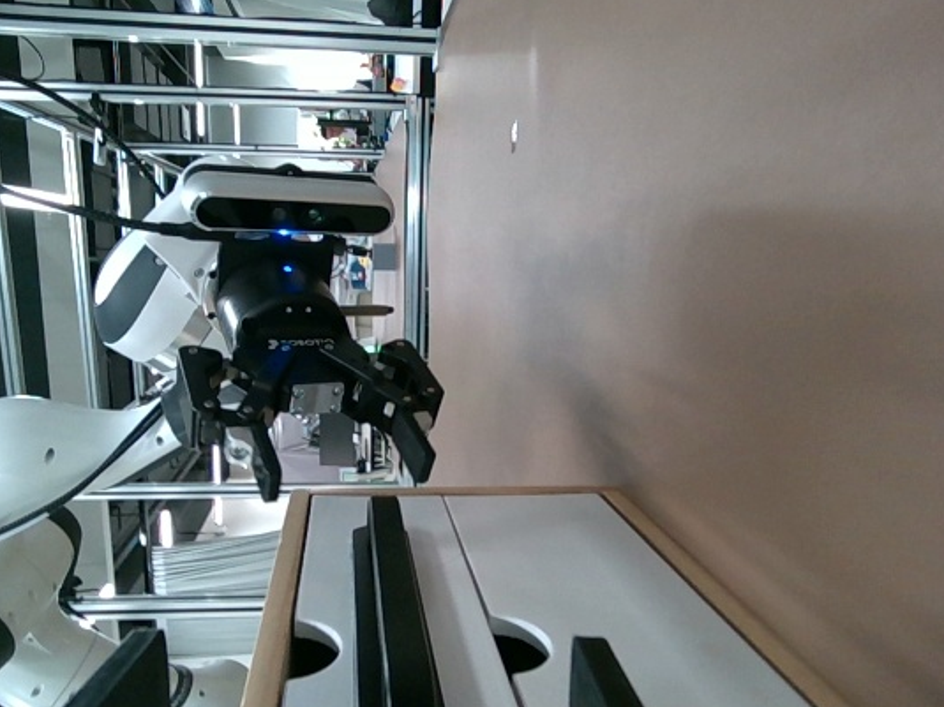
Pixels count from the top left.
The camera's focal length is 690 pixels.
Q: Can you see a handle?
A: Yep.
